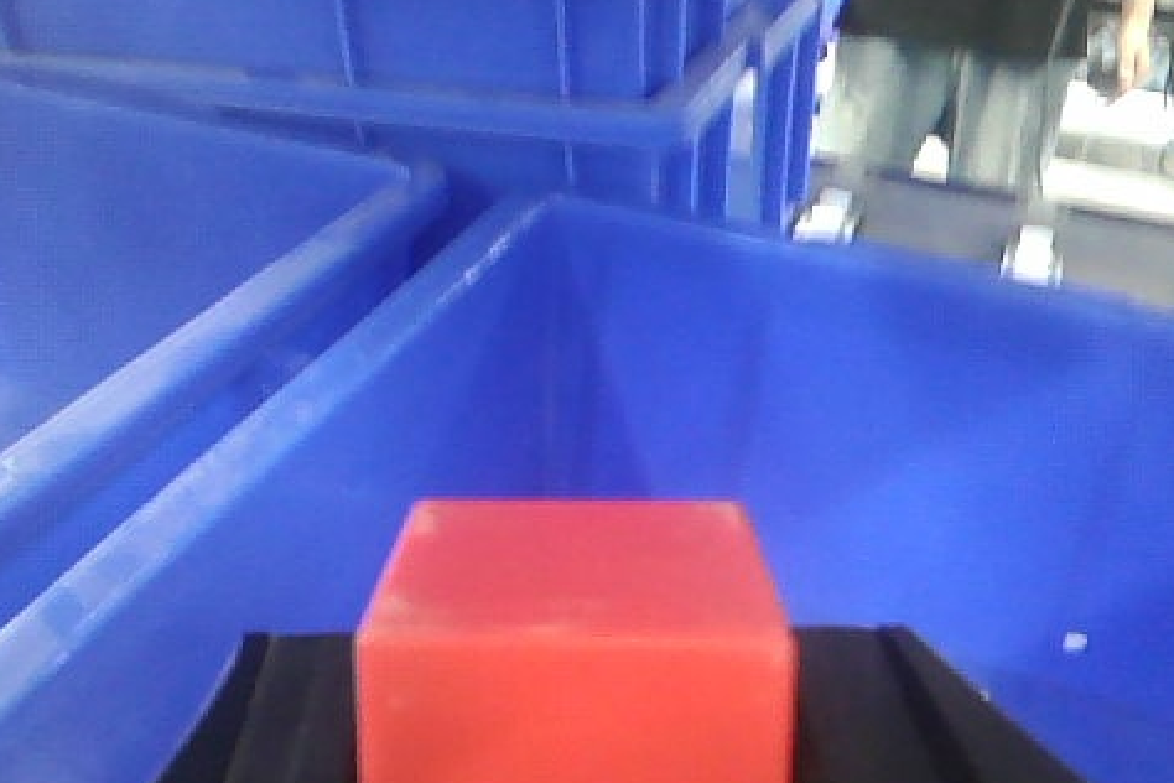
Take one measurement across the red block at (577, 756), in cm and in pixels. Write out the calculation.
Actual size ≈ 3.4 cm
Edge pixels: (357, 756), (793, 756)
Size in pixels = 793 - 357 = 436 px
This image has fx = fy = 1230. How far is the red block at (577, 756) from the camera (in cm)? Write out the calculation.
Depth = focal length · actual size / size in pixels = 1230 · 3.4 / 436 = 9.6 cm
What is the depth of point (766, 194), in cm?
72.4
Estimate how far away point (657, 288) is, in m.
0.485
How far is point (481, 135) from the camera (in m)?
0.504
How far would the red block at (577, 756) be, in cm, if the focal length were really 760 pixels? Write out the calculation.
Depth = focal length · actual size / size in pixels = 760 · 3.4 / 436 = 5.9 cm
